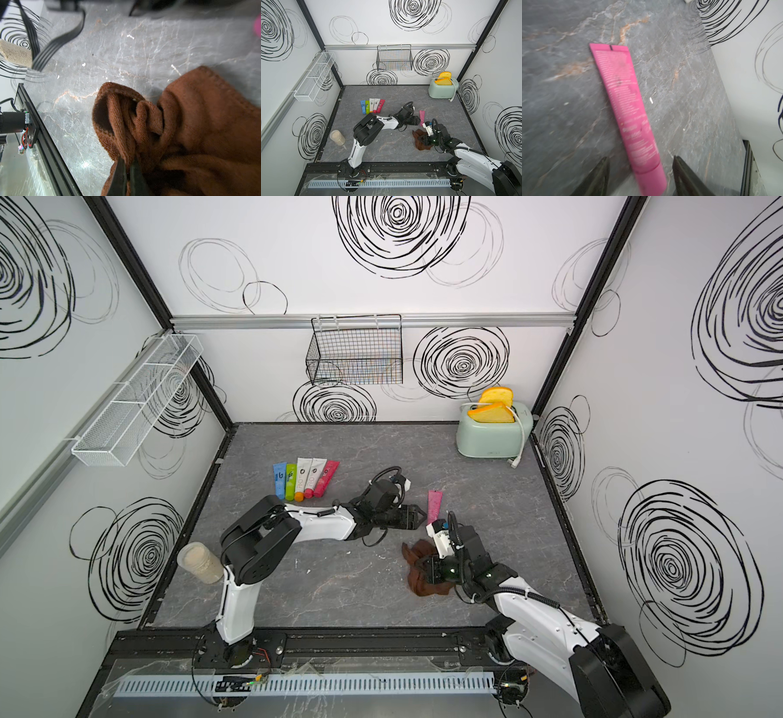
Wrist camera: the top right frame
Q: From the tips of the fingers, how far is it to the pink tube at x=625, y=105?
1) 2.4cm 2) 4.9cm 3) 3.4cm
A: 2)
